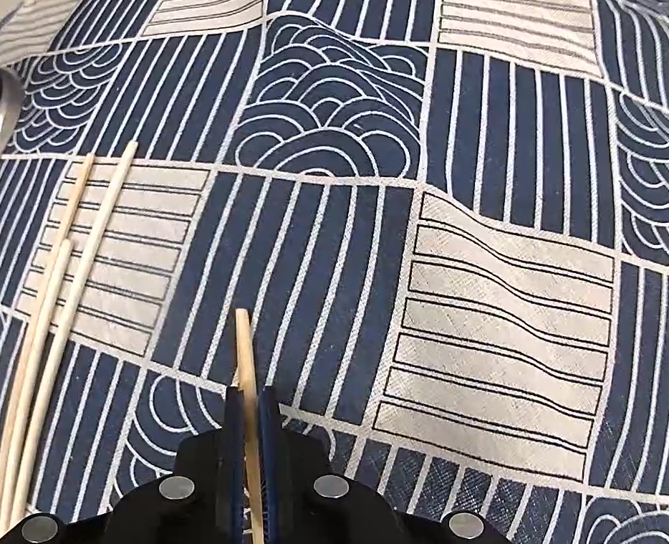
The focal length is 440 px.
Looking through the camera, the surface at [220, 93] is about 0.165 meters away.
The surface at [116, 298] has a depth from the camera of 0.143 meters.
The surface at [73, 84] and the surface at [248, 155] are 0.119 meters apart.
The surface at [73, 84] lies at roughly 0.184 meters from the camera.
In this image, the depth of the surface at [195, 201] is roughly 0.151 meters.
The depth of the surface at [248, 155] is 0.153 meters.
